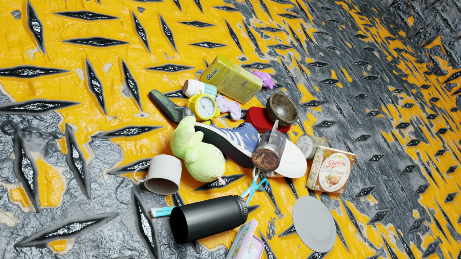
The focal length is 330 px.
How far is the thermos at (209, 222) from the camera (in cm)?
81.8
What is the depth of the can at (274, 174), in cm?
104.2
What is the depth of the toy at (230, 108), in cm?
107.0
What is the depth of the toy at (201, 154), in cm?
86.4
